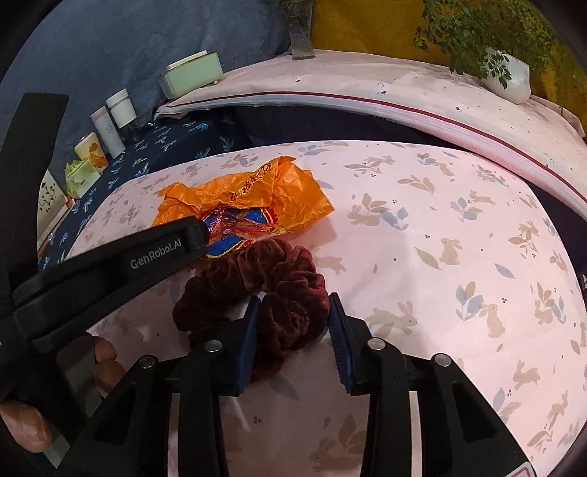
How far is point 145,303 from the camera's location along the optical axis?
0.468ft

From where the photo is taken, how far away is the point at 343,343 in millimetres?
80

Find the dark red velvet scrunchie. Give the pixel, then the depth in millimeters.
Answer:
(265, 286), 125 millimeters

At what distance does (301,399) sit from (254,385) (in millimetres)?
26

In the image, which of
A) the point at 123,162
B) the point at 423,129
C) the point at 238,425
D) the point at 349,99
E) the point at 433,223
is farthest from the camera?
the point at 123,162

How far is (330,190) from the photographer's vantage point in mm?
184

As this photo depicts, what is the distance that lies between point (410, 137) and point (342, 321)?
267mm

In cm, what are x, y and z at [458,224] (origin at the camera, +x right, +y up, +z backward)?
(12.5, 1.7, -14.2)

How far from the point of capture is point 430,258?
13.0cm

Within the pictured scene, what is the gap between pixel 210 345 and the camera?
0.074 metres

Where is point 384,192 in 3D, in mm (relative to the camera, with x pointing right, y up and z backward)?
(73, 45, -173)

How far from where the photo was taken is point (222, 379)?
6.3 cm

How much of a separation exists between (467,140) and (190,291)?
316 mm

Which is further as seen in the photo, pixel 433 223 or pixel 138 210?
pixel 138 210

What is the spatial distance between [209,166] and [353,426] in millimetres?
289

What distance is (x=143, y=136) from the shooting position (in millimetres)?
594

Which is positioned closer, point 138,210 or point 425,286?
point 425,286

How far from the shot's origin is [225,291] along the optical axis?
0.121 meters
